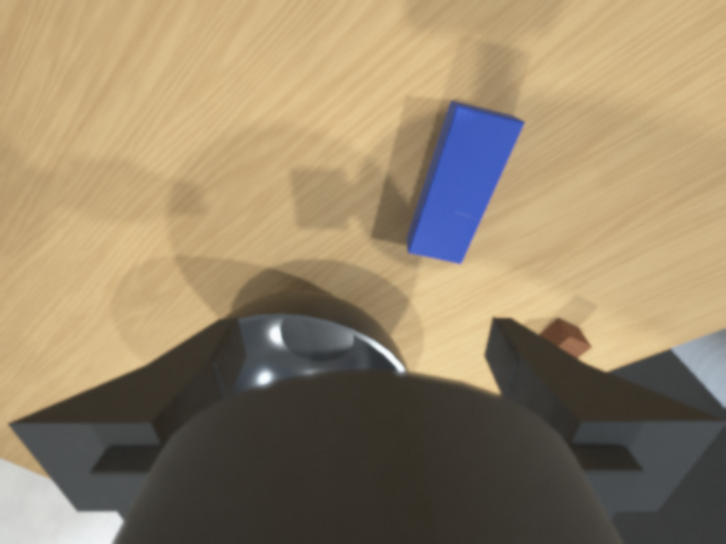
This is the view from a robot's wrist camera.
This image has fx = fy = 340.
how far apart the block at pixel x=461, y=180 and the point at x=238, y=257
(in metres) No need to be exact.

approximately 0.16 metres

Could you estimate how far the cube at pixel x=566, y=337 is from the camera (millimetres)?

approximately 244 millimetres

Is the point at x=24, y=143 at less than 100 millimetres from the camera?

no

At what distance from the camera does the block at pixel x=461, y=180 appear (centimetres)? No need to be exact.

approximately 19 centimetres

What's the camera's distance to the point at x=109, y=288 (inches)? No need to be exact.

approximately 11 inches

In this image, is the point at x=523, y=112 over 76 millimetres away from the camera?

yes

